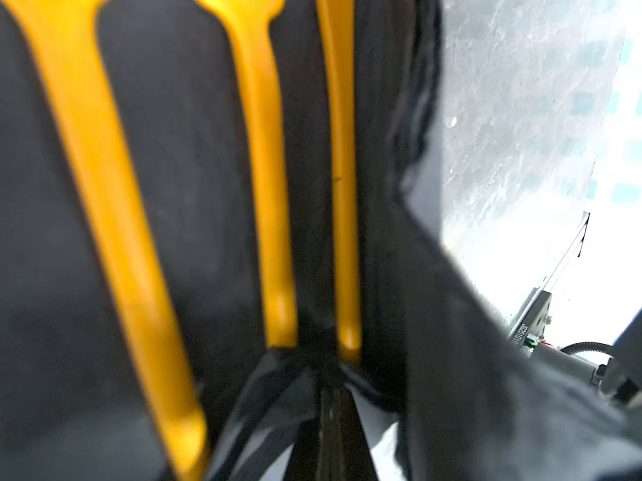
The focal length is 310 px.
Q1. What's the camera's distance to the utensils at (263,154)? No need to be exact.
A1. About 3 inches.

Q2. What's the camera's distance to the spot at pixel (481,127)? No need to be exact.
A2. About 6 inches.

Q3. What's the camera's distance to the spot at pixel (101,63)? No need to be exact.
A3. About 2 inches.

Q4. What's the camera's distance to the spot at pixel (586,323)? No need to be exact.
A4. About 22 inches.

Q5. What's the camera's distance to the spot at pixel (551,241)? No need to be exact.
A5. About 14 inches.

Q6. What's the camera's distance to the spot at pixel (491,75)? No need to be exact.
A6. About 6 inches.

